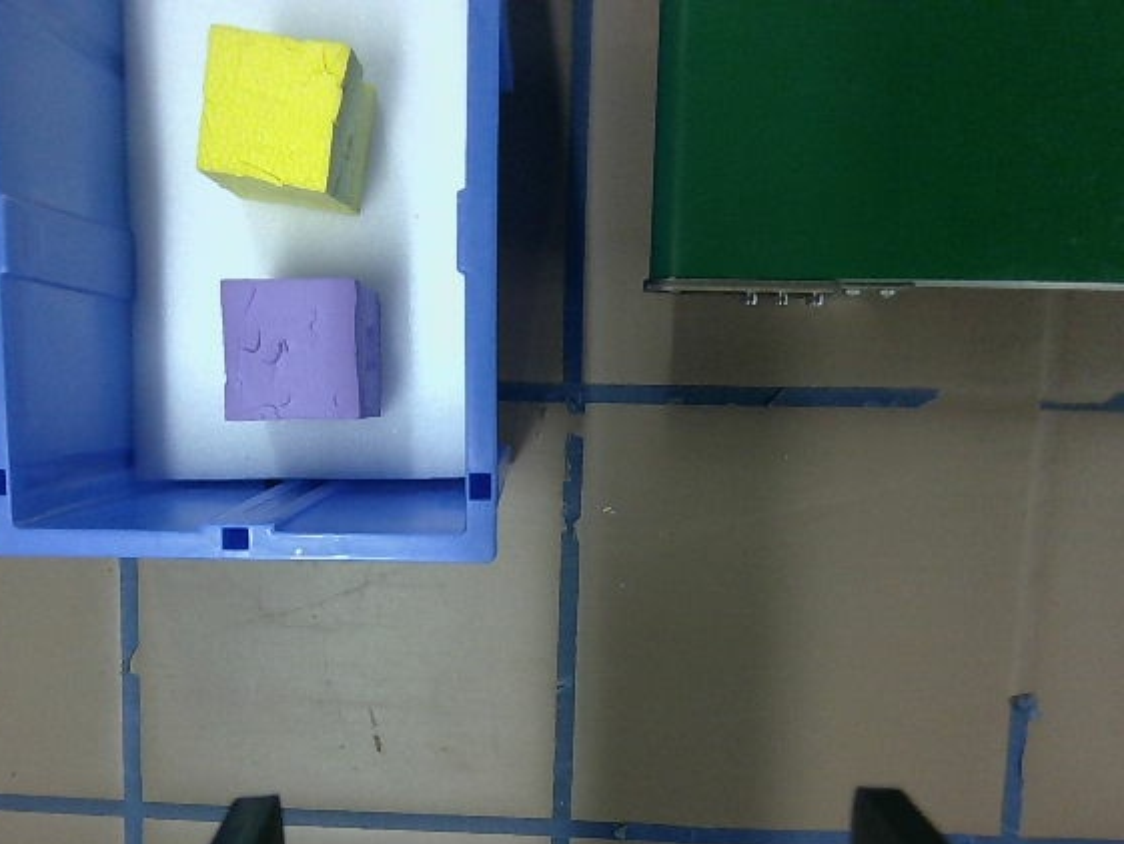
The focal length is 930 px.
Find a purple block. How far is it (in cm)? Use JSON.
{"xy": [301, 349], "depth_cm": 39.6}
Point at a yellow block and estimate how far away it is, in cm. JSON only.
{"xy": [281, 115], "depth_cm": 38.3}
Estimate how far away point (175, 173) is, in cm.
44.8
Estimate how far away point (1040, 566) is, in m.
0.474
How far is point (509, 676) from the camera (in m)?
0.500
